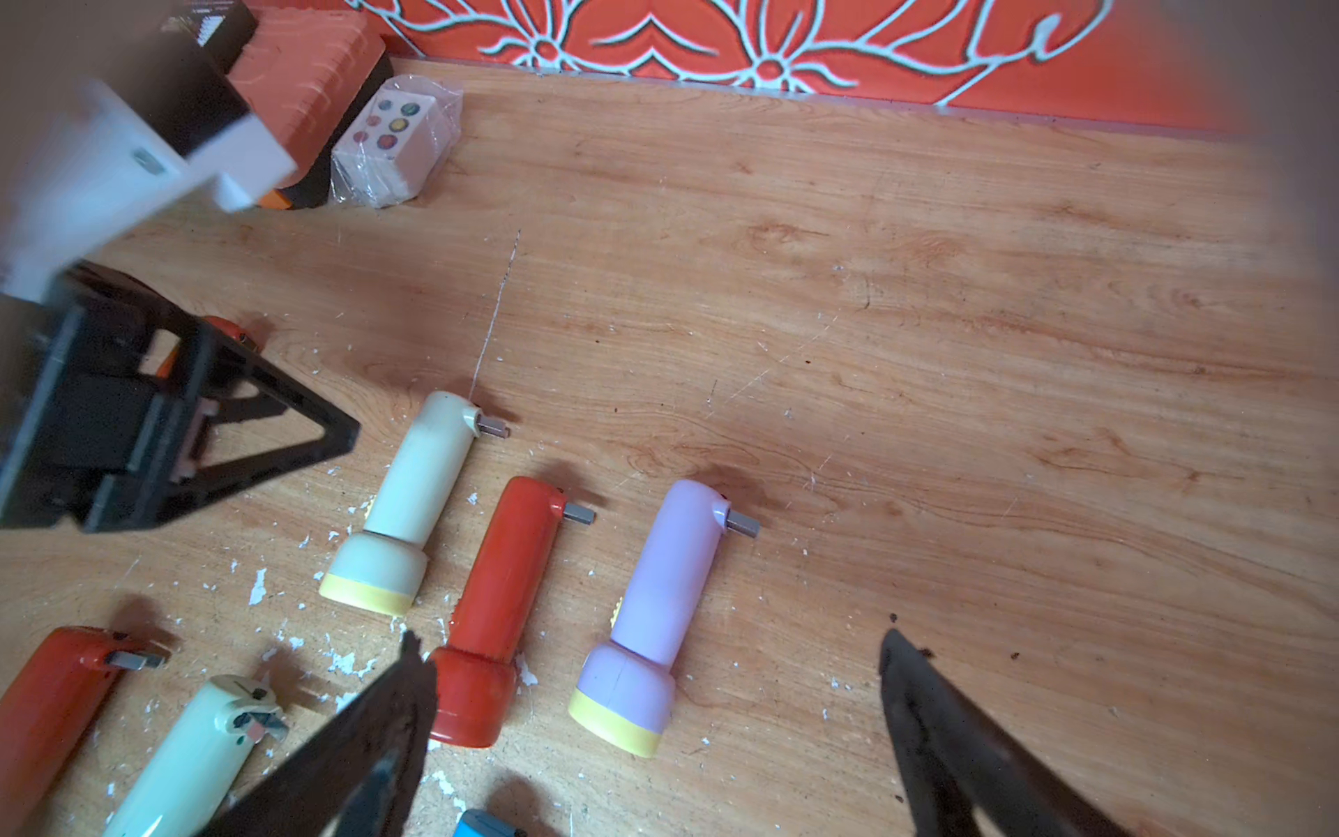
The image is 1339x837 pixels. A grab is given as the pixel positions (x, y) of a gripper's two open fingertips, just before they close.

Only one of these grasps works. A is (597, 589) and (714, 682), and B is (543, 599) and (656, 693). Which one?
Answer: A

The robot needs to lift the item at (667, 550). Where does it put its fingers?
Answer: [[619, 575], [709, 636]]

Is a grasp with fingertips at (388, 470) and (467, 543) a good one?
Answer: Yes

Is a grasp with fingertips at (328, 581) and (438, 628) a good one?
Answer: No

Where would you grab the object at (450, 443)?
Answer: [[370, 495], [487, 509]]

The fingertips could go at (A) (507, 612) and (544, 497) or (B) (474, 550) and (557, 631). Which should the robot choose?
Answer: B

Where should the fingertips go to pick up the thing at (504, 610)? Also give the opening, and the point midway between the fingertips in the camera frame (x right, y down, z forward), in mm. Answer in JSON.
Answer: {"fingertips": [[455, 567], [572, 619]], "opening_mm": 76, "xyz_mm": [-82, 98, 268]}

